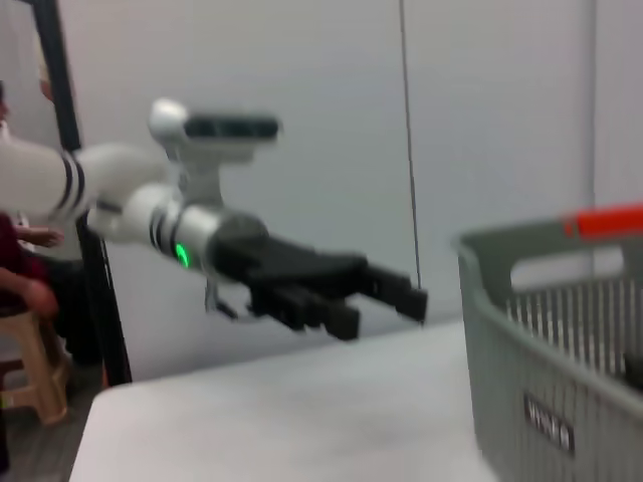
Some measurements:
> What is the distance between the camera and the stool @ <41, 363> in centimeters?
229
> Tell me the distance between the camera and the spot at <456, 306>. Report lengths in centimeters.
84
> Could you estimate how far the spot at <22, 465> is from the camera in centimeters?
201
> Tell me the distance from the viewpoint to the spot at <94, 388>. Report lengths in centimeters.
254
> Report the point-to-point distance between the spot at <581, 335> and the stool @ <41, 363>. Report lengths in centimeters.
219
> In three-dimensional space, how far apart are the spot at <22, 465> and the spot at <456, 306> in centimeters?
178
> In this picture, how far from the camera is the spot at <581, 335> in centimeters?
57
> Is the spot at <525, 194> less than 54 centimeters out from the lens? True or false?
false
